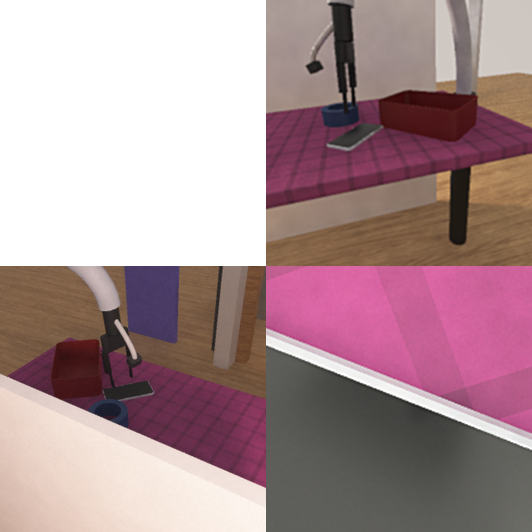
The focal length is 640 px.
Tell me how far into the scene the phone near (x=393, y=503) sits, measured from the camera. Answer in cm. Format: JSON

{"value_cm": 17.7}

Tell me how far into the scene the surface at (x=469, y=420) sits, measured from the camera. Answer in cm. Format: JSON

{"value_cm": 16.6}

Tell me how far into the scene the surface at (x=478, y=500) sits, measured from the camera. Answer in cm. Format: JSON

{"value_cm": 17.2}

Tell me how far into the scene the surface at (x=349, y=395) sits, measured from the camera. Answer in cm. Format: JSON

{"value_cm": 17.0}

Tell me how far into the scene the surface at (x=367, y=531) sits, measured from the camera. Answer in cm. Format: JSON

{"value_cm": 18.1}

